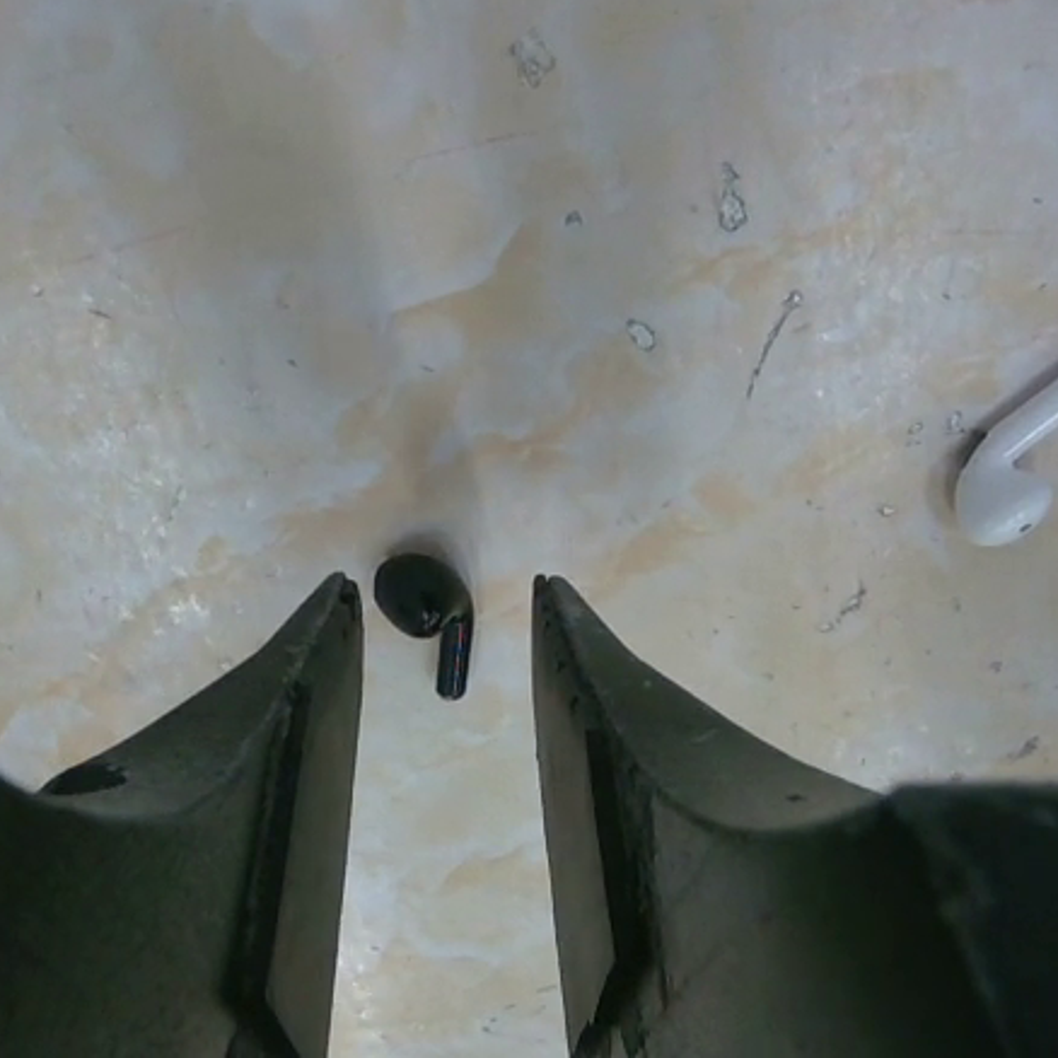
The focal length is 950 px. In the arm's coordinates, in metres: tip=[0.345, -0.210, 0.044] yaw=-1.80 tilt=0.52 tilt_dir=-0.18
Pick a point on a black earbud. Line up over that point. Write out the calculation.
Black earbud: at (426, 600)
Going straight down, the gripper lands at: (454, 533)
Error right in the picture ≈ -0.005 m
Error up in the picture ≈ -0.010 m
Picture right, in the arm's axes = (cos(yaw), sin(yaw)) = (cos(-1.80), sin(-1.80)) = (-0.227, -0.974)
Picture up, in the arm's axes = (-sin(yaw), cos(yaw)) = (0.974, -0.227)
Move = error right · picture right + error up · picture up = -0.005 · (-0.227, -0.974) + (-0.010) · (0.974, -0.227) = (-0.009, 0.007) m
New position = tip + move = (0.345, -0.210) + (-0.009, 0.007) = (0.336, -0.203) m
Length of the move = √((-0.009)² + 0.007²) = 0.011 m
Lined up before moving (within 0.02 m)? 0.011 < 0.02, so yes
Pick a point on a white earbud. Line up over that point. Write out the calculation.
White earbud: at (1001, 501)
Going straight down, the gripper lands at: (454, 533)
Error right in the picture ≈ 0.094 m
Error up in the picture ≈ 0.010 m
Picture right, in the arm's axes = (cos(yaw), sin(yaw)) = (cos(-1.80), sin(-1.80)) = (-0.227, -0.974)
Picture up, in the arm's axes = (-sin(yaw), cos(yaw)) = (0.974, -0.227)
Move = error right · picture right + error up · picture up = 0.094 · (-0.227, -0.974) + 0.010 · (0.974, -0.227) = (-0.012, -0.094) m
New position = tip + move = (0.345, -0.210) + (-0.012, -0.094) = (0.333, -0.304) m
Length of the move = √((-0.012)² + (-0.094)²) = 0.095 m
Lined up before moving (within 0.02 m)? 0.095 ≥ 0.02, so no
